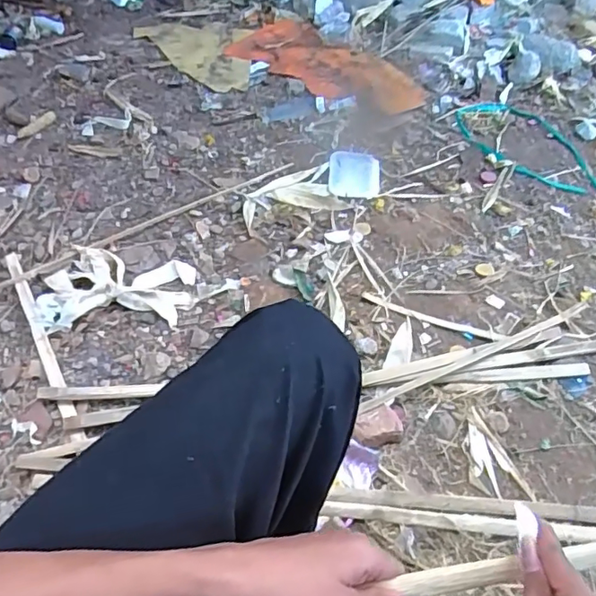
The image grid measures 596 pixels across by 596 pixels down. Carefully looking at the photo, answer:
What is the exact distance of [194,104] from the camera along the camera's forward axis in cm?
153.8

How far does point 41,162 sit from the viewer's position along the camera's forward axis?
4.623 ft

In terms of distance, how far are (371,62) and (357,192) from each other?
23.58 inches

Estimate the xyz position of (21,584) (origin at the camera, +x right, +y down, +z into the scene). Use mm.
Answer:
(-163, 168, 316)

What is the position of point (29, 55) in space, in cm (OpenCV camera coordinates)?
(-83.4, -75.3, 169.4)

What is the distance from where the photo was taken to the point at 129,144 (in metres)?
1.443

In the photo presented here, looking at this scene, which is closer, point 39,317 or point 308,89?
point 39,317

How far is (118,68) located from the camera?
1.689 m

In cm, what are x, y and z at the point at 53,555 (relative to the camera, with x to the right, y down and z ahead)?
(-15.6, 16.4, 34.3)

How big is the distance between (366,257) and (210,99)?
2.381ft

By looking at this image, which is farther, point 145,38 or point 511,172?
point 145,38

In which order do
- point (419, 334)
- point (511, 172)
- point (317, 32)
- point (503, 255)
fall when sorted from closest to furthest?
point (419, 334) < point (503, 255) < point (511, 172) < point (317, 32)

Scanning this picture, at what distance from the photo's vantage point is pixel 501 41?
5.362 ft

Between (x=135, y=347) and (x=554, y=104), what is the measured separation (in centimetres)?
126.0

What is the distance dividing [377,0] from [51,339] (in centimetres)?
140.9

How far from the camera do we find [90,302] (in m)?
1.080

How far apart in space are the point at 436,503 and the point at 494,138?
0.988 meters

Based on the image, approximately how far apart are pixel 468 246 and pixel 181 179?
714mm

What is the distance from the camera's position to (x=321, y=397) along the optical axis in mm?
373

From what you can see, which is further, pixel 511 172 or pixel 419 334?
pixel 511 172

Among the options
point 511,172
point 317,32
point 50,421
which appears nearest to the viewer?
point 50,421

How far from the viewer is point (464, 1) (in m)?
1.697

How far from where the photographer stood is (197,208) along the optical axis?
4.234 ft
